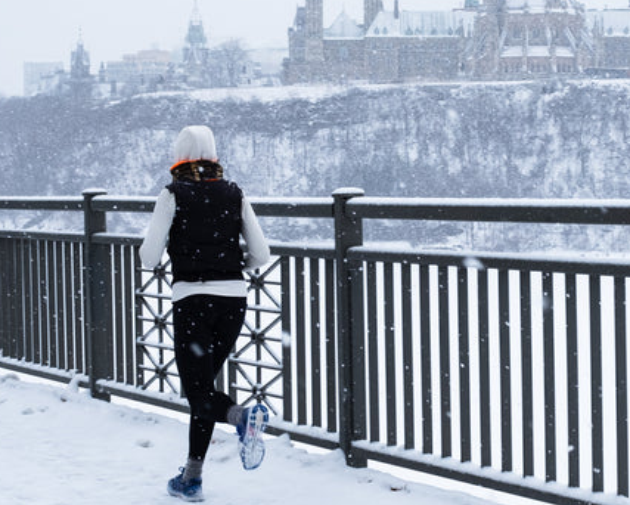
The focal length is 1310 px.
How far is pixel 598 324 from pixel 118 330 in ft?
13.7

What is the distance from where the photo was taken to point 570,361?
5.30 meters

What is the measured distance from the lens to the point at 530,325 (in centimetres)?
545

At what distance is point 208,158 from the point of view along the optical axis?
6249 mm

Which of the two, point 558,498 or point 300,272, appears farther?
point 300,272

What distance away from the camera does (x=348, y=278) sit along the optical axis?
21.1 feet

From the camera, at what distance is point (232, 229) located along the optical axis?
618 centimetres

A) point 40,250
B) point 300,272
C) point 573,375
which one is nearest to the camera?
point 573,375

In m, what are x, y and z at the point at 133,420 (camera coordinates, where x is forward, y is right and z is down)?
(8.08, -1.09, 1.01)

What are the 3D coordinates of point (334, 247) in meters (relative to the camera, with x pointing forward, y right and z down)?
(6.55, 0.10, -0.03)

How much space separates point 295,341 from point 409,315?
1024 mm

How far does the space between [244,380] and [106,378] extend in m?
1.67

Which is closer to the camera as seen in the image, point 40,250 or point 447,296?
point 447,296

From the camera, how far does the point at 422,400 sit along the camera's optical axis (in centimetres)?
604

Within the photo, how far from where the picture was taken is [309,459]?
669 cm

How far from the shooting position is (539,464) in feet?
24.0

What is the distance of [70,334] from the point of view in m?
8.98

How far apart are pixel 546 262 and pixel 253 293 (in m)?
2.28

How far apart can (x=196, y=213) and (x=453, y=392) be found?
211 centimetres

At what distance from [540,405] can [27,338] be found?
152 inches

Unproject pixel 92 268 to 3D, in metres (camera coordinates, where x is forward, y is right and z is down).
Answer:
(8.61, -1.43, 0.10)

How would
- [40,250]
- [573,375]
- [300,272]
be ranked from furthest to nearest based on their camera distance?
1. [40,250]
2. [300,272]
3. [573,375]

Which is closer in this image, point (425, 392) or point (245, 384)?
point (425, 392)
